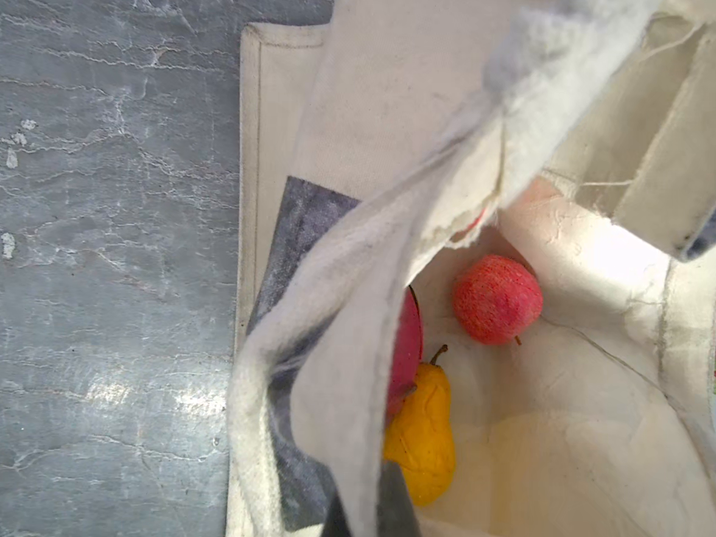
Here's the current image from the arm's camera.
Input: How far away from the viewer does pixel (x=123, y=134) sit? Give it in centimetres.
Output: 25.6
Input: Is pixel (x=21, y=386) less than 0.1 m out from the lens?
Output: No.
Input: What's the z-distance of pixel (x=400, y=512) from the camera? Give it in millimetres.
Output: 74
